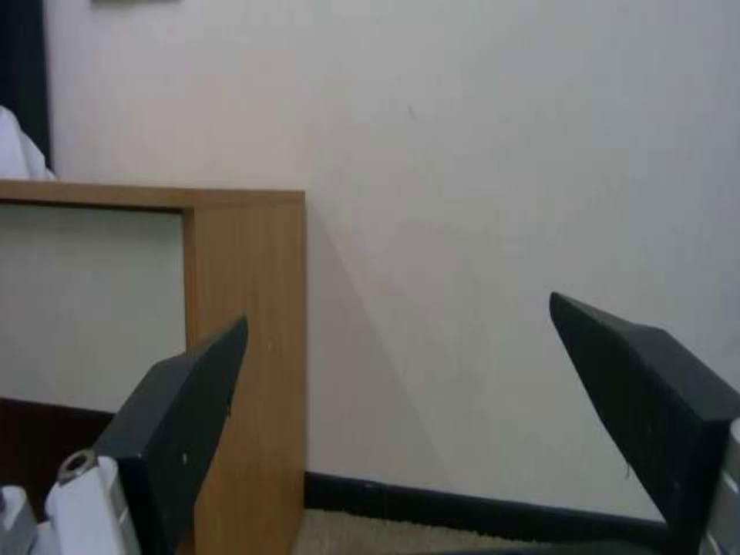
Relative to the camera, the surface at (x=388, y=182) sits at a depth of 61.5 cm.
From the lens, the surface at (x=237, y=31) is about 61.9 cm away.
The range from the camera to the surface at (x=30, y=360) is 35.9 cm.
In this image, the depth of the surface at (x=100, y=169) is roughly 67.8 cm.
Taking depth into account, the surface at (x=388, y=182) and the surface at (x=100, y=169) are 52.9 cm apart.
